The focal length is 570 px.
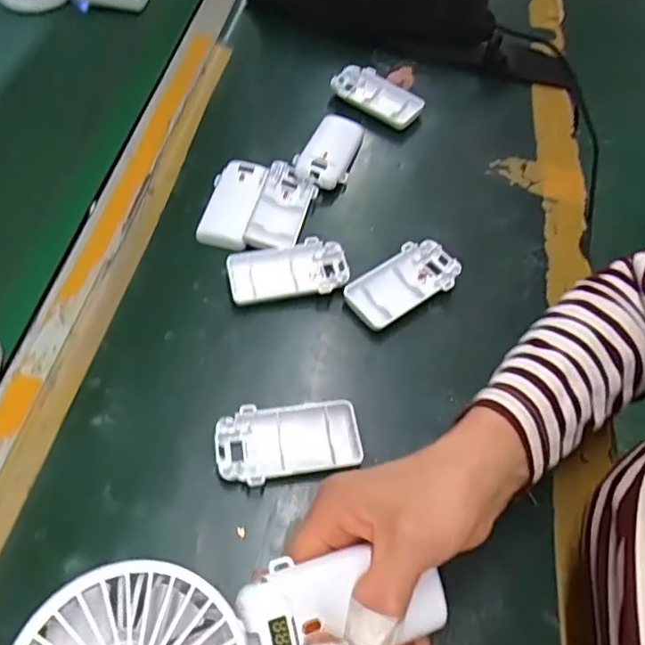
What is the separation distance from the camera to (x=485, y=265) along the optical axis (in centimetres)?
48.7

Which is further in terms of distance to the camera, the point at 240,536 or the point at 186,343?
the point at 186,343

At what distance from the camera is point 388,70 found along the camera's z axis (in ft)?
2.157

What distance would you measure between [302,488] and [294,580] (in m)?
0.131

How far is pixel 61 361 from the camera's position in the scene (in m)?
0.407

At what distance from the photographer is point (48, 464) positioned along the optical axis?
0.371m

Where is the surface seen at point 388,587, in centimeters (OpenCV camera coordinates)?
(2.7, 10.7, 23.5)

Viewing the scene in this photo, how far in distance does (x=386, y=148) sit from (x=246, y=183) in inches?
6.30

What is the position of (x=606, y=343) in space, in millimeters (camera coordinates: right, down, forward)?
(165, 12, 340)

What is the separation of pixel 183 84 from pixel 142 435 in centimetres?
37.5

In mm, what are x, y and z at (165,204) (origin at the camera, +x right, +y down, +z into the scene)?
(-142, -107, 510)

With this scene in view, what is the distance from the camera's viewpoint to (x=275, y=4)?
0.698 m

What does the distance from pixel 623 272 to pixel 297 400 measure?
0.767 feet

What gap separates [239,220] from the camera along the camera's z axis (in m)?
0.478

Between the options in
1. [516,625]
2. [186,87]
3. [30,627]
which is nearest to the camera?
[30,627]

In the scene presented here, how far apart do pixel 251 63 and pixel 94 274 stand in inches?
15.76

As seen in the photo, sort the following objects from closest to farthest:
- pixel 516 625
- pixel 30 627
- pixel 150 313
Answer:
pixel 30 627 → pixel 516 625 → pixel 150 313

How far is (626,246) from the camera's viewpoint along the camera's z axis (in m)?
2.405

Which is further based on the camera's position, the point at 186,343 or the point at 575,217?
the point at 575,217

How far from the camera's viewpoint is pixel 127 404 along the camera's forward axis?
1.311ft

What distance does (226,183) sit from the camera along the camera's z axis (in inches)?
20.12

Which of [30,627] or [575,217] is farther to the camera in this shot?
[575,217]

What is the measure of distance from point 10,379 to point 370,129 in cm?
40.6
